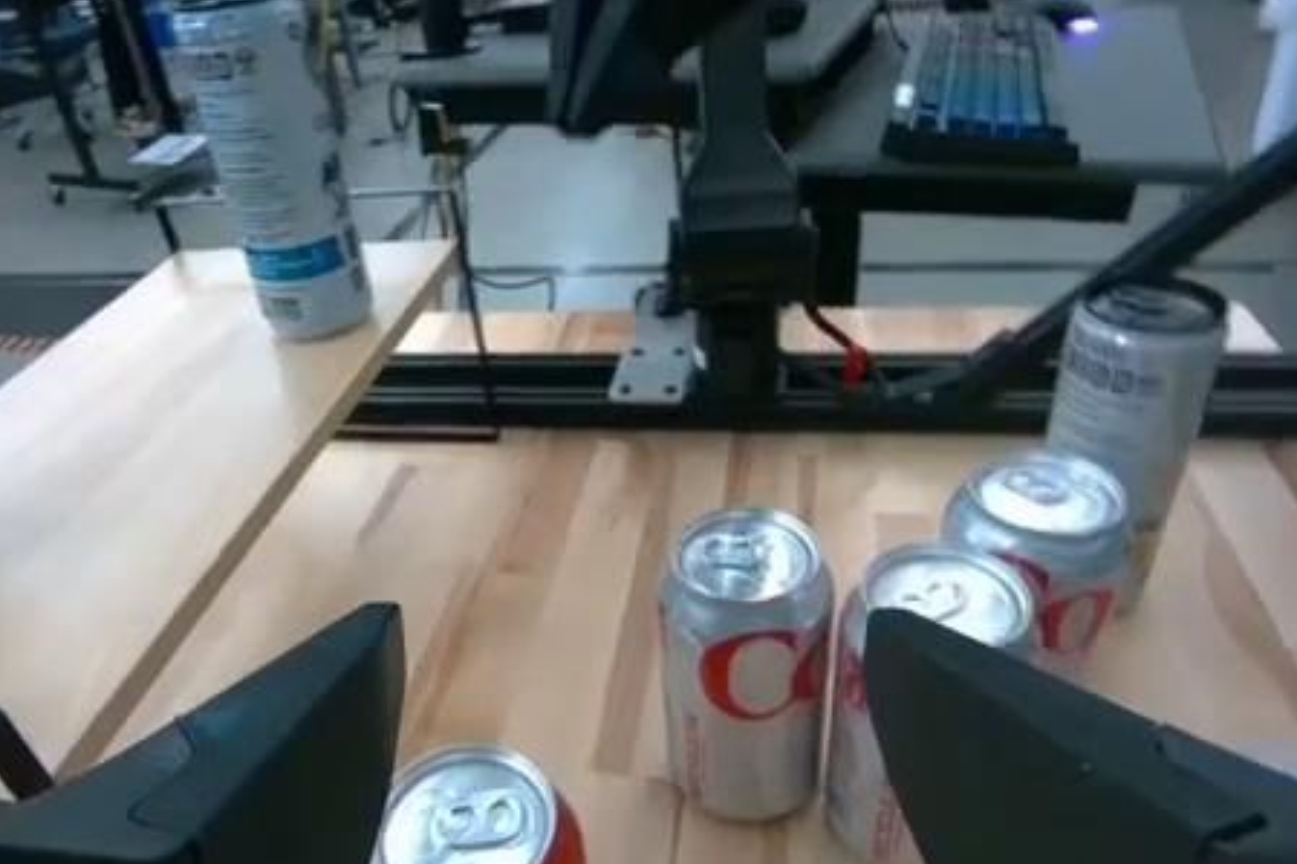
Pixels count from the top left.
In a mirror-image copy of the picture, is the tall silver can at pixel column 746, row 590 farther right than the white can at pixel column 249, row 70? No
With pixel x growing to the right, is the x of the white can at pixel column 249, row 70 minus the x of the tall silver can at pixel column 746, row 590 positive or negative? Negative
